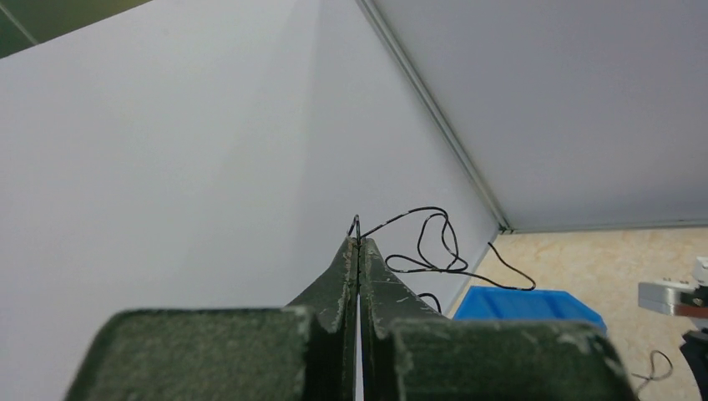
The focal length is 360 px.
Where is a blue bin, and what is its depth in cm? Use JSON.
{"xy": [490, 304], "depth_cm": 76.4}
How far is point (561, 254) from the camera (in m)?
0.860
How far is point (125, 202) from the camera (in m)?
0.602
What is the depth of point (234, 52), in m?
0.729
